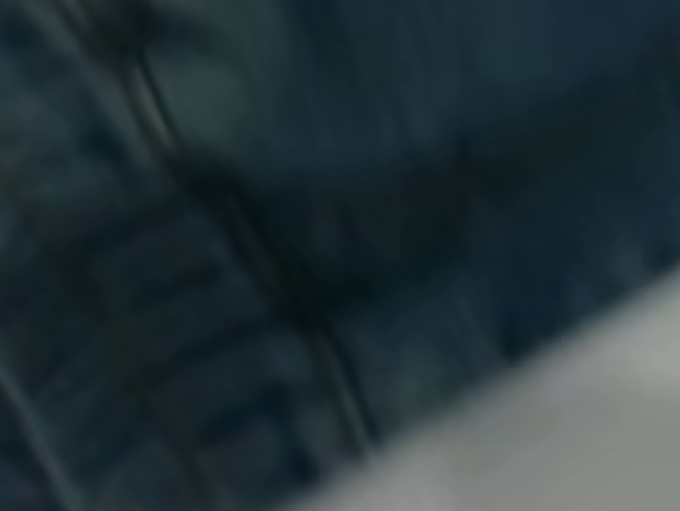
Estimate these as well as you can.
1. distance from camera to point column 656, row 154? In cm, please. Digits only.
25
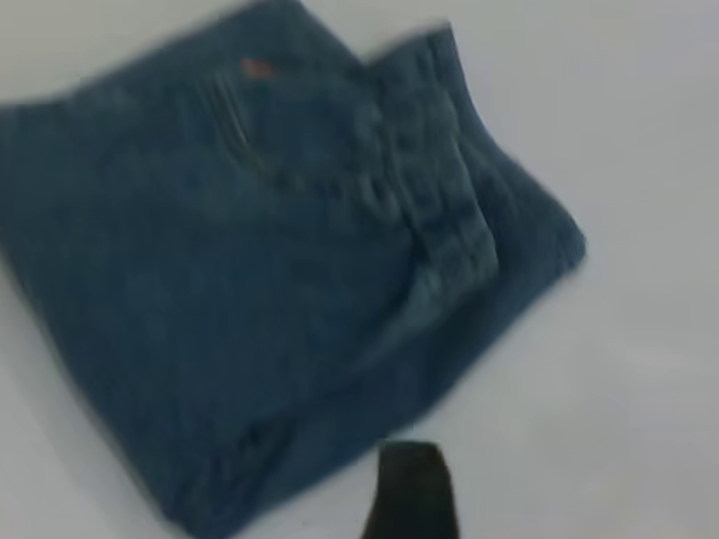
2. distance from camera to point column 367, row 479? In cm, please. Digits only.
54
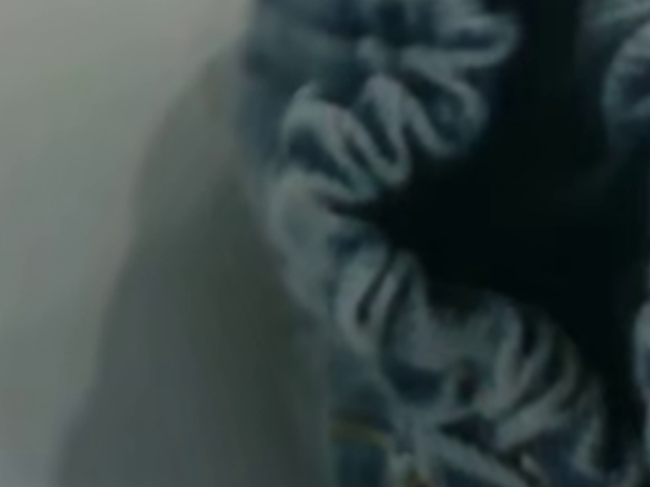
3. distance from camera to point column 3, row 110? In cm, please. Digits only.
23
